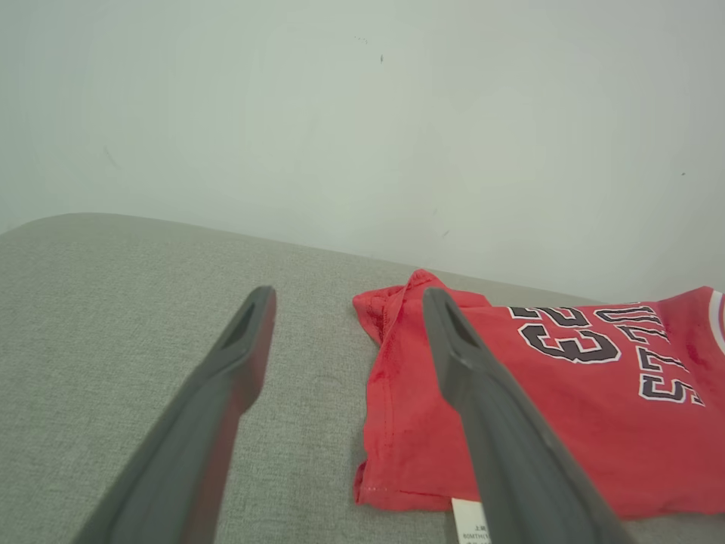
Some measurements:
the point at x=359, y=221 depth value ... 64.6 cm.
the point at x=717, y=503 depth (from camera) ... 23.1 cm.
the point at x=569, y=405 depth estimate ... 27.0 cm.
